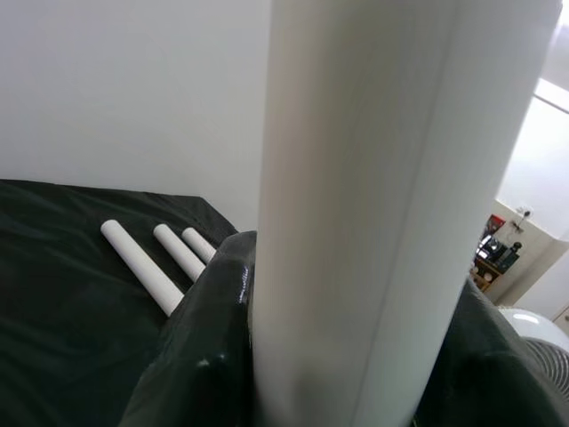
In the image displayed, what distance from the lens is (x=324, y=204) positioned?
5.6cm

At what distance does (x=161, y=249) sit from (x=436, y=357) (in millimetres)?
579

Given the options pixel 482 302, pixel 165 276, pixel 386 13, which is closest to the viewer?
pixel 386 13

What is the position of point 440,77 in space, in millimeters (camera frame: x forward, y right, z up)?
(47, 20, 18)

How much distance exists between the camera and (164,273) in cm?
48.2

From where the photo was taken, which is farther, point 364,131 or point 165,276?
point 165,276

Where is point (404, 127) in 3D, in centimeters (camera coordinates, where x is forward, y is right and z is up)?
(4.9, 1.6, 1.2)

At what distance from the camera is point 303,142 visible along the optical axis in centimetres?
5.4

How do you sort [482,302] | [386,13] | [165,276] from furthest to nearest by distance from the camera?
[165,276] > [482,302] > [386,13]

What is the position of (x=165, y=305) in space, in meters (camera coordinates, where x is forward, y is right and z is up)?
(0.443, -0.154, -0.115)

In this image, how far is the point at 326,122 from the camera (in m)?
0.05

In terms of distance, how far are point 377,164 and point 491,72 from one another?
1.9cm

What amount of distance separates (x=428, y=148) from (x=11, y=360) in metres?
0.38

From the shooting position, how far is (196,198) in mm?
831

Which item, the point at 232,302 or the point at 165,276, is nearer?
the point at 232,302

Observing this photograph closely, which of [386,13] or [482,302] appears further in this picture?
[482,302]

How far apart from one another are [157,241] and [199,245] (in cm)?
7.0

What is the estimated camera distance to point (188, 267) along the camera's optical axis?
54.6 centimetres

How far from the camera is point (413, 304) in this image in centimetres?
6.1

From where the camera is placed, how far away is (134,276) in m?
0.48

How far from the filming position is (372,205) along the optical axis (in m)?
0.05
